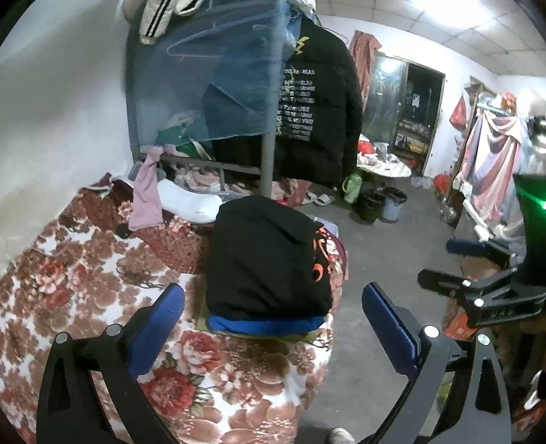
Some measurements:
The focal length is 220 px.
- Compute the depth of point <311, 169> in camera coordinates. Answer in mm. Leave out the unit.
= 847
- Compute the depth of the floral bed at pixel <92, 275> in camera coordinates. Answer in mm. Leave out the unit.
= 605
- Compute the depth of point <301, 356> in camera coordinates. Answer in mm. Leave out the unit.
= 480
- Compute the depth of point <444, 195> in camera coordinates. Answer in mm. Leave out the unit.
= 2405
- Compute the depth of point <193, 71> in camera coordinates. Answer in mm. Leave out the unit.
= 732
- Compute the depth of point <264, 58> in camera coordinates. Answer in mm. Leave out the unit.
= 614
